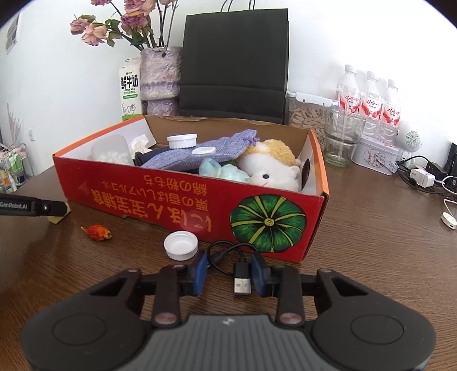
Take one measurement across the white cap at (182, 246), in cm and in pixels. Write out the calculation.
True span ≈ 3.1 cm
Edges: (163, 246), (198, 246)
Span in the image = 198 - 163 = 35 px
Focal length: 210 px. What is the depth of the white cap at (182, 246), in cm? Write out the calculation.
Depth = focal length × true span / span in the image = 210 × 3.1 / 35 = 18.6 cm
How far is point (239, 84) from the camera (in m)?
0.420
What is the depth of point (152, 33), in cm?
36.8
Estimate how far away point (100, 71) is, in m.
0.593
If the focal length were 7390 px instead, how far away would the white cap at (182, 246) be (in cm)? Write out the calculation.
Depth = focal length × true span / span in the image = 7390 × 3.1 / 35 = 654.5 cm
